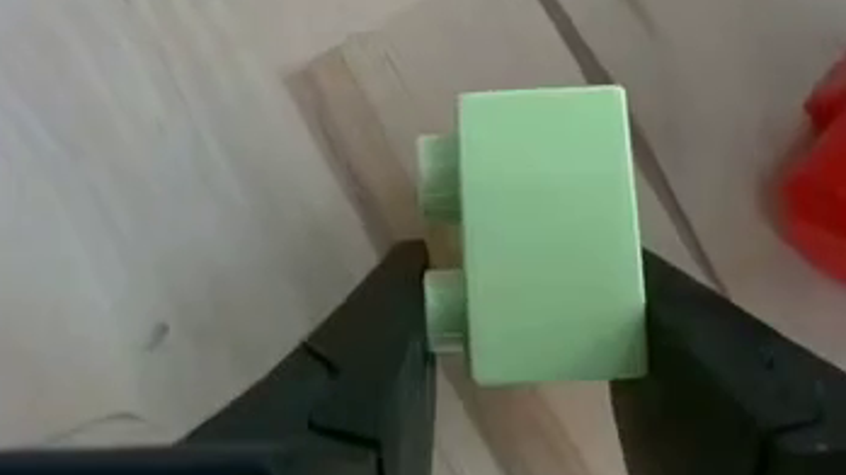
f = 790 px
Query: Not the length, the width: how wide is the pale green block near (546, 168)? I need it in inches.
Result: 0.8 inches
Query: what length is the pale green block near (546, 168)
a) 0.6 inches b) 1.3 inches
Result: b
